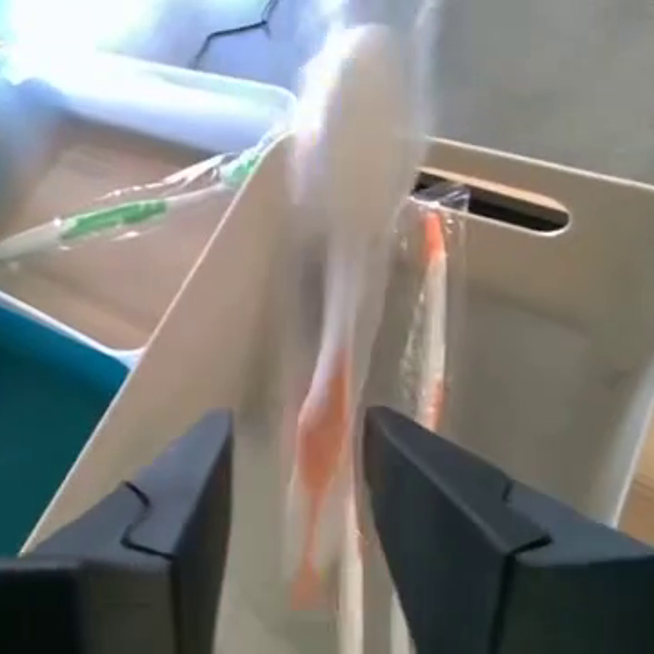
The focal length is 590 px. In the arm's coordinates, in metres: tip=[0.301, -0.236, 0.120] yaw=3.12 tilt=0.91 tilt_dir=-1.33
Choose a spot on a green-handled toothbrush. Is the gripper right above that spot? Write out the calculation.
Green-handled toothbrush: pixel (95, 222)
Going straight down, the gripper lands at: (388, 538)
Error right in the image ≈ -0.123 m
Error up in the image ≈ 0.148 m
Image right, in the arm's axes = (cos(yaw), sin(yaw)) = (cos(3.12), sin(3.12)) = (-1.000, 0.022)
Image up, in the arm's axes = (-sin(yaw), cos(yaw)) = (-0.022, -1.000)
Move = error right × image right + error up × image up = -0.123 × (-1.000, 0.022) + 0.148 × (-0.022, -1.000) = (0.120, -0.151) m
Target = tip + move = (0.301, -0.236) + (0.120, -0.151) = (0.421, -0.387) m
Distance to move = √(0.120² + (-0.151)²) = 0.193 m
Lined up (within 0.02 m)? 0.193 ≥ 0.02, so no
